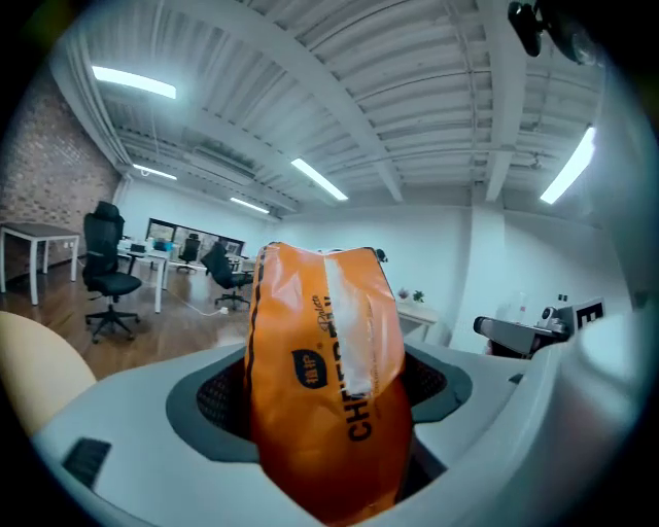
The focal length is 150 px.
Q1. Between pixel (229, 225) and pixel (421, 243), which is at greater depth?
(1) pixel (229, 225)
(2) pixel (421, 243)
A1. 1

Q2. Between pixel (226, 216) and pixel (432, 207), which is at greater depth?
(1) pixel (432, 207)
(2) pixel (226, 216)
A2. 2

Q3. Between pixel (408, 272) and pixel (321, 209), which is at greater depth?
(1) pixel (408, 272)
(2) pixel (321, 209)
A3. 2

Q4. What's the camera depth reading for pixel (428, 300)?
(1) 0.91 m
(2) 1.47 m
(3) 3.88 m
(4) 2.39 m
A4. 4

